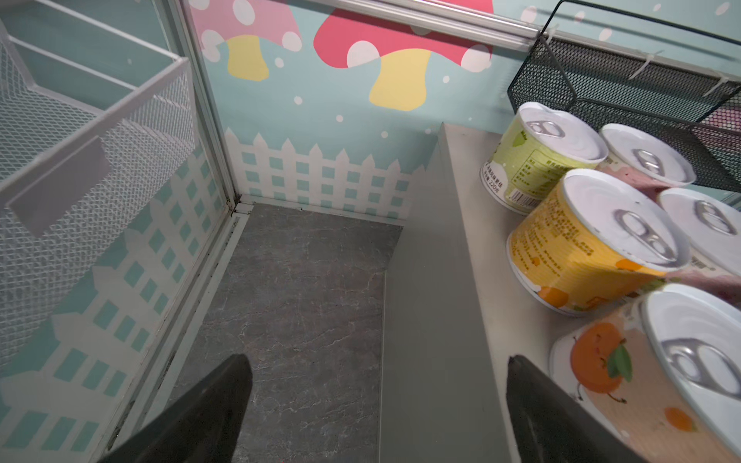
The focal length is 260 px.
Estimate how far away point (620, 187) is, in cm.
17.5
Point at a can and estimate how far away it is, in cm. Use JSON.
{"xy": [549, 143], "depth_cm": 19.8}
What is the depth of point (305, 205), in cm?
67.9
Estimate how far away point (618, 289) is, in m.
0.153
